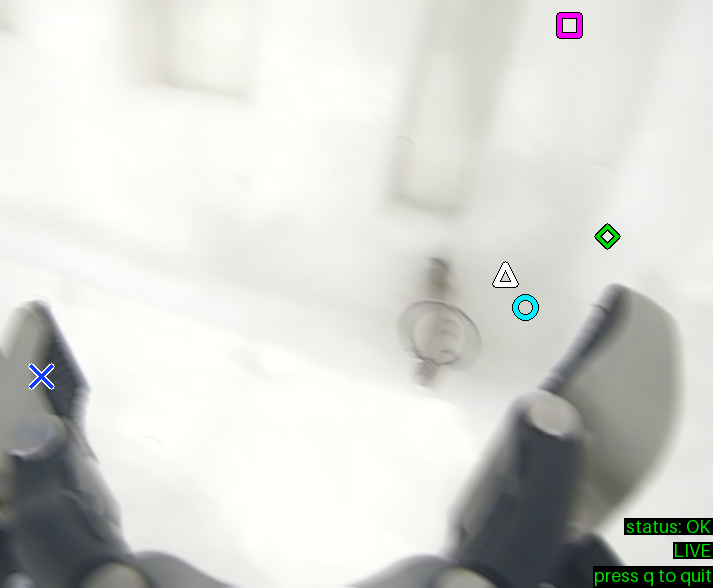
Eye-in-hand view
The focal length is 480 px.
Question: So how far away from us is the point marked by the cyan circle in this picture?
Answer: ~152 millimeters

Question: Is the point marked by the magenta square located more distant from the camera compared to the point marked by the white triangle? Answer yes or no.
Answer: No

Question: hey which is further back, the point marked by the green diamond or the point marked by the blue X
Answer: The point marked by the green diamond

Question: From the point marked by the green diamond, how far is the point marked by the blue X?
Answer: ~145 millimeters

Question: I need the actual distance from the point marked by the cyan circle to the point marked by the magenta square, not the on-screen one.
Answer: ~78 millimeters

